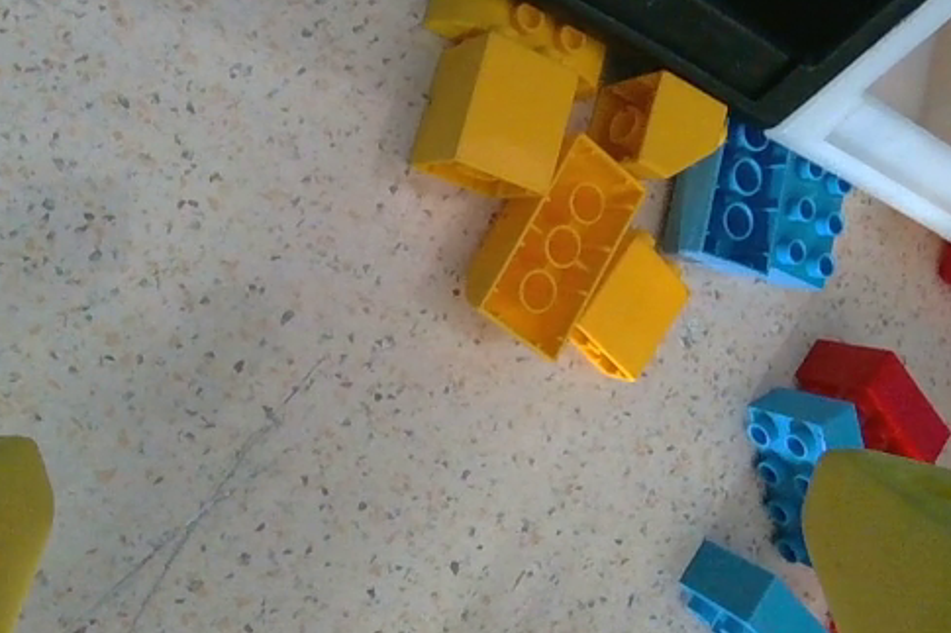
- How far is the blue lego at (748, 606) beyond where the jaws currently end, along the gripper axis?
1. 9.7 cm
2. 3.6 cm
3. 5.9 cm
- 1
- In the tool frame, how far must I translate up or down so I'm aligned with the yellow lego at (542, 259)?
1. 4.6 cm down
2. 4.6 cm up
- 1
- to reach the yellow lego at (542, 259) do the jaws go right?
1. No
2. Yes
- 2
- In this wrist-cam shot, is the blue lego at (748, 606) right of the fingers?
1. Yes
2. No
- 1
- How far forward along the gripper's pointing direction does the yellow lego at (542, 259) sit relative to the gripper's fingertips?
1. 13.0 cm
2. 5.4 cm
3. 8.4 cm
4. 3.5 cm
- 1
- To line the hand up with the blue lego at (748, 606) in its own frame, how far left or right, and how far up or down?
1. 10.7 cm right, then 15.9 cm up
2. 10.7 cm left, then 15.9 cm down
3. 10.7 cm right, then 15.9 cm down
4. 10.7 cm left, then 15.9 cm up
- 3
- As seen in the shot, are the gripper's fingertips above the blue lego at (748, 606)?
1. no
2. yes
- 2
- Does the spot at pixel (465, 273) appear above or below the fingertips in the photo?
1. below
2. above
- 2
